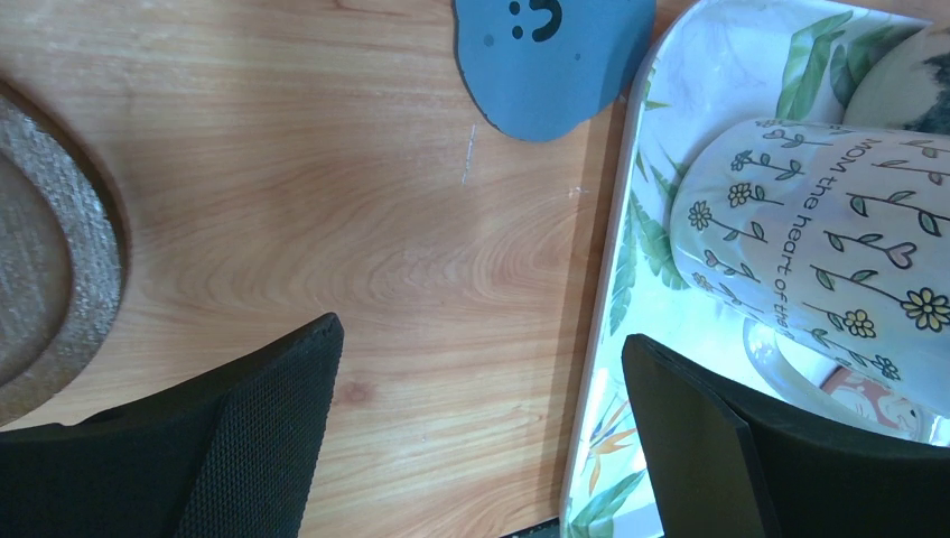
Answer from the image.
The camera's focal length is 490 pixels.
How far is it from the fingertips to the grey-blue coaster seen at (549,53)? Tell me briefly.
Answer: Around 10.4 centimetres, I'd say.
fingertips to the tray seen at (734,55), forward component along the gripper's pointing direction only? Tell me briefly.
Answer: Around 12.8 centimetres forward.
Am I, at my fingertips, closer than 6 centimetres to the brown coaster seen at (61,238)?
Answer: No.
